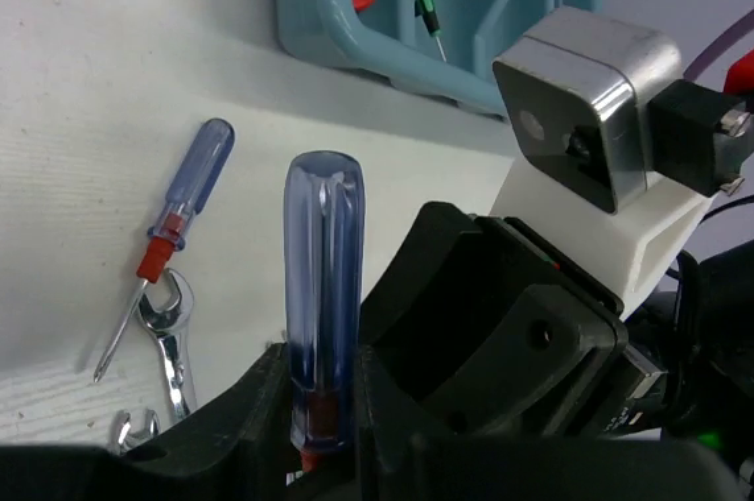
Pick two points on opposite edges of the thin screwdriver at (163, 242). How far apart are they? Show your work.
Real size ≈ 15.7 cm
Edges: (95, 382), (224, 120)
Size in pixels = sqrt((224 - 95)^2 + (382 - 120)^2) = 292 px
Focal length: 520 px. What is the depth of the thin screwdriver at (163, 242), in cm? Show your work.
Distance from the camera = focal length * real size / size in pixels = 520 * 15.7 / 292 = 28.0 cm
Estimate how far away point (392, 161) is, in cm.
44.8
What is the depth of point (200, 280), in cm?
30.0
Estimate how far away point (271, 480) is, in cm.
9.9
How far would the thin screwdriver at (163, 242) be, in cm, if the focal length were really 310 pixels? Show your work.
Distance from the camera = focal length * real size / size in pixels = 310 * 15.7 / 292 = 16.7 cm
